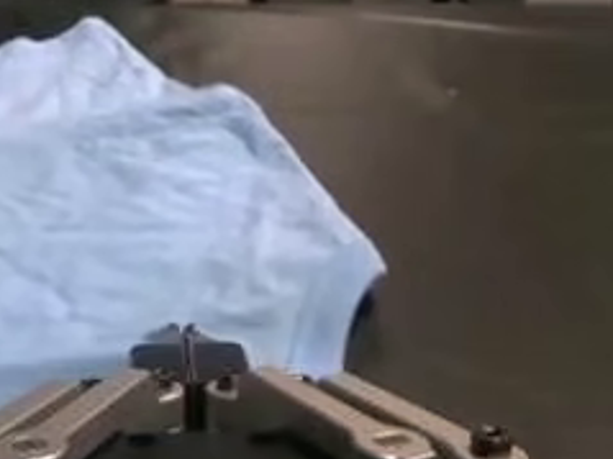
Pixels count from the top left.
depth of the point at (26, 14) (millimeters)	512
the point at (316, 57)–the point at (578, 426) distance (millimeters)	268
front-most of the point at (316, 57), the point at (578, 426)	point at (578, 426)
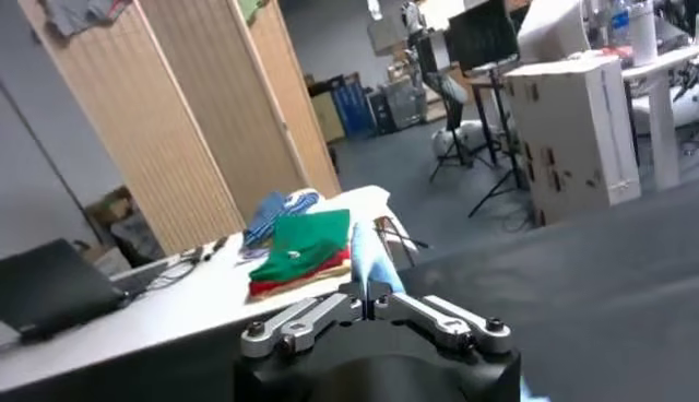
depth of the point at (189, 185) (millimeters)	2045
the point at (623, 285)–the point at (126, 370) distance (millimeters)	806
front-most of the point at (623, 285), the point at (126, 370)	point at (623, 285)
